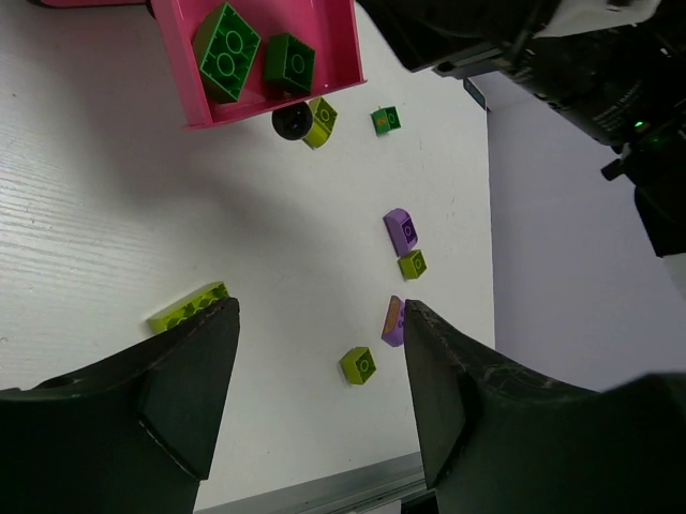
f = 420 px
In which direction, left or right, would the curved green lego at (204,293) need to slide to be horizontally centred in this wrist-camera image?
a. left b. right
b.
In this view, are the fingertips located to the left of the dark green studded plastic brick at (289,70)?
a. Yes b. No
b.
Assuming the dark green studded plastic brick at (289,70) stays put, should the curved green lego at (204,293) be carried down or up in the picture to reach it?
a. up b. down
a.
